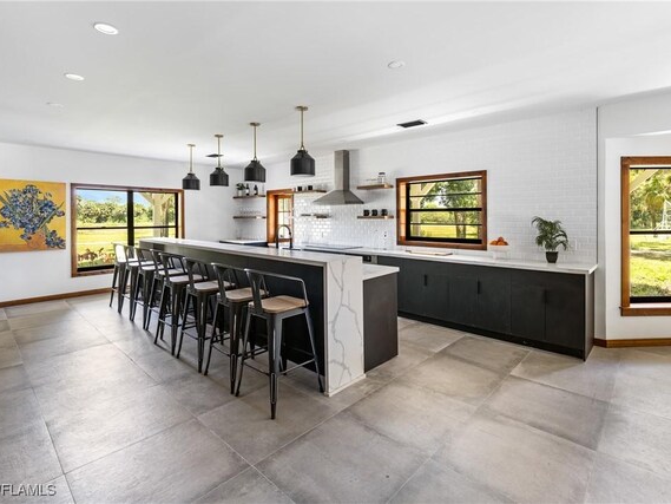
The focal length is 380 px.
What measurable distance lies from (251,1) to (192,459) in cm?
265

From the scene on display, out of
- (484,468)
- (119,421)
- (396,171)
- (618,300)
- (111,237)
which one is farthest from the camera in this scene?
(111,237)

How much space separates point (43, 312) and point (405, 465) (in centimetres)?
595

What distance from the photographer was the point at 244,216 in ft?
28.6

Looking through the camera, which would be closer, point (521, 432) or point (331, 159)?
point (521, 432)

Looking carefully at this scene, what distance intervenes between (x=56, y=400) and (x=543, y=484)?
3.43 metres

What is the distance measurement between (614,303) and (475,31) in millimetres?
3368

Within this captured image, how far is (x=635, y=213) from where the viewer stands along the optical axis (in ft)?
13.7

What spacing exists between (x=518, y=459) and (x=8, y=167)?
768 centimetres

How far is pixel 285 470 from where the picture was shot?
213cm

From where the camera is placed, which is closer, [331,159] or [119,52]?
[119,52]

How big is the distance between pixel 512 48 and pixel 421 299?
311 centimetres

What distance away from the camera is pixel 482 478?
2021mm

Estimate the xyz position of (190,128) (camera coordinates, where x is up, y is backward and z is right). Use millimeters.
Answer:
(1607, -4955, -1870)

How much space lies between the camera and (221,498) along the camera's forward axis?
1934 millimetres

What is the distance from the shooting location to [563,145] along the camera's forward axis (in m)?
4.19

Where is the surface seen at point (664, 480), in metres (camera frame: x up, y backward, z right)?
(-1.24, -1.95, 1.78)

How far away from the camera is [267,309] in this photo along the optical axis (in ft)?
9.16

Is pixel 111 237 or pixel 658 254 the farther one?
pixel 111 237

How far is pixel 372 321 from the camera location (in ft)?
11.3

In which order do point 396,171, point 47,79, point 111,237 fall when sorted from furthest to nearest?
point 111,237
point 396,171
point 47,79

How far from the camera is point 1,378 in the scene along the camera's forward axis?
11.2 feet

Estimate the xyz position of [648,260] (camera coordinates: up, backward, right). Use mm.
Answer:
(-95, -4191, 3625)
